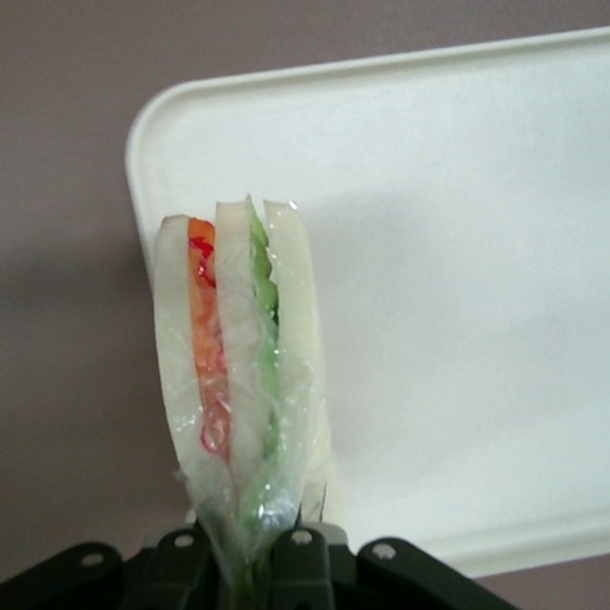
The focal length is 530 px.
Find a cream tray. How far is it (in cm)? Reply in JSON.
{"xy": [539, 298], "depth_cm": 26.2}
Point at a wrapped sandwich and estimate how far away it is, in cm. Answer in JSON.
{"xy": [240, 369], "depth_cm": 13.1}
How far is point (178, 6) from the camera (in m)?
0.22
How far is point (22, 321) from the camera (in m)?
0.24
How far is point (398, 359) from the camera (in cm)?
25.9
